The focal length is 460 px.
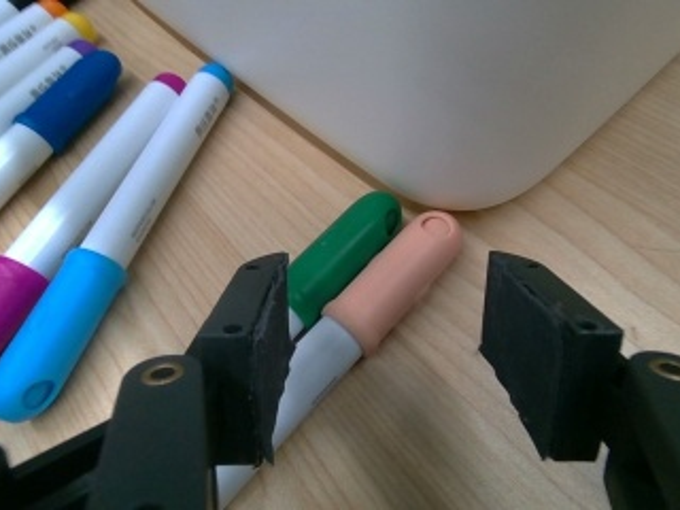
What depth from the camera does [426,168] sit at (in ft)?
0.425

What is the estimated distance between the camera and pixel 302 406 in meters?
0.112

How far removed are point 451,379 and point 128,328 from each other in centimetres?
9.5

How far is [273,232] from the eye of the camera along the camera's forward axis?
15.1cm

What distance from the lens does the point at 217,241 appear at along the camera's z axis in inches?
5.96

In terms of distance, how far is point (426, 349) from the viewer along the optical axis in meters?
0.129

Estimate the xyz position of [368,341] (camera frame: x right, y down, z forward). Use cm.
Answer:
(0.7, 2.2, 11.8)

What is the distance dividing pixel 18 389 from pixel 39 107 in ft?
0.349

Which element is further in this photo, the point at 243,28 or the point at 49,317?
the point at 243,28

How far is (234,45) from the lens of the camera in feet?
0.534

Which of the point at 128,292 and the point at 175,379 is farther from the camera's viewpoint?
the point at 128,292

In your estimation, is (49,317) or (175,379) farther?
(49,317)

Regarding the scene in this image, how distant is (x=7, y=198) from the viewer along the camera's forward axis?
0.161 m

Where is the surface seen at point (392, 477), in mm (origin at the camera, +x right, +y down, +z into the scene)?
(13, 55, 113)

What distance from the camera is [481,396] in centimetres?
12.1

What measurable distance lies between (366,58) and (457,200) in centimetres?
4.9

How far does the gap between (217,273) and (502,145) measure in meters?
0.091

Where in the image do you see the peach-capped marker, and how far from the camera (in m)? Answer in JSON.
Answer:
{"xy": [381, 292], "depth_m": 0.121}
